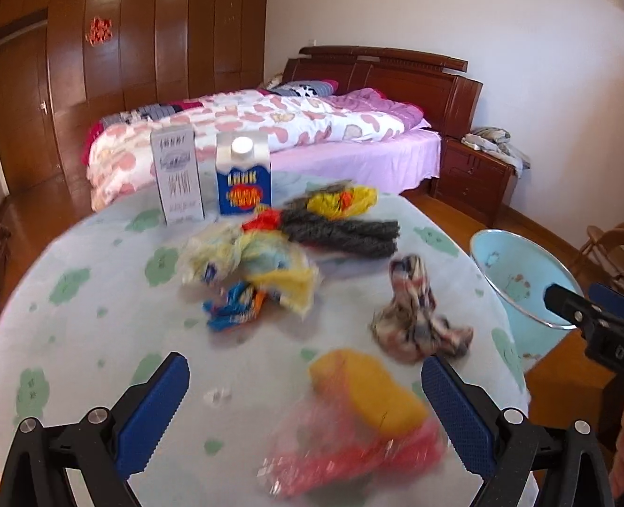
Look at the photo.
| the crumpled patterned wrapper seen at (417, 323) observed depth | 8 in |
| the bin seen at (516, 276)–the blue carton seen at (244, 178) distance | 20 in |
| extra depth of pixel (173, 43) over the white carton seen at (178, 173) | 79 in |
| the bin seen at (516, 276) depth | 18 in |
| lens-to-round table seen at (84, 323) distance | 8 in |
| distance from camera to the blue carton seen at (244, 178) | 14 in |
